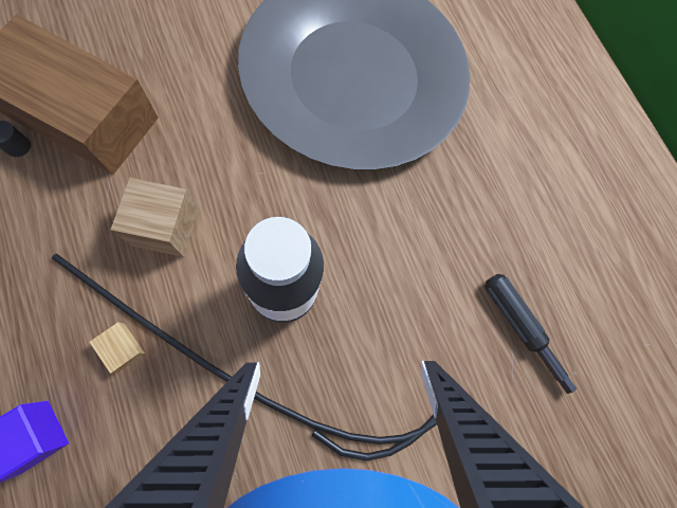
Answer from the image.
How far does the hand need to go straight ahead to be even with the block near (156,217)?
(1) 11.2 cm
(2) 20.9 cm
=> 1
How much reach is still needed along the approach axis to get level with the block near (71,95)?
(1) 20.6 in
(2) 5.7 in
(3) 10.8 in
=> 2
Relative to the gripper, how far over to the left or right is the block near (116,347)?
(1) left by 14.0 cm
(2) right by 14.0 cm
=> 1
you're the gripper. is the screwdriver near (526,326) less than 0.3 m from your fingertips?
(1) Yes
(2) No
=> 1
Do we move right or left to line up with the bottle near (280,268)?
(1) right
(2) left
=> 2
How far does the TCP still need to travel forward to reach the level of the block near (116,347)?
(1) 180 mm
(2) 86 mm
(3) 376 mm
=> 2
